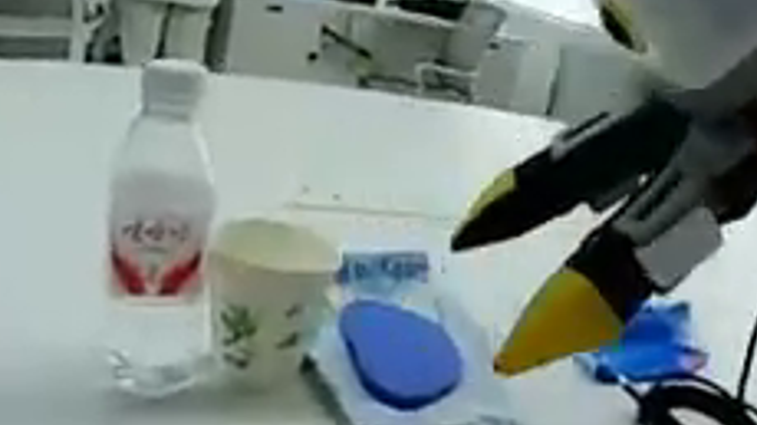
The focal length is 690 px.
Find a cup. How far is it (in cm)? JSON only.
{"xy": [274, 268], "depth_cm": 35.4}
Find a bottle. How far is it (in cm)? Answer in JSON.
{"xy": [162, 199], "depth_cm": 31.7}
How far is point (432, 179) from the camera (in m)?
0.840
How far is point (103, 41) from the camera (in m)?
2.758
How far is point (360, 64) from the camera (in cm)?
367.4
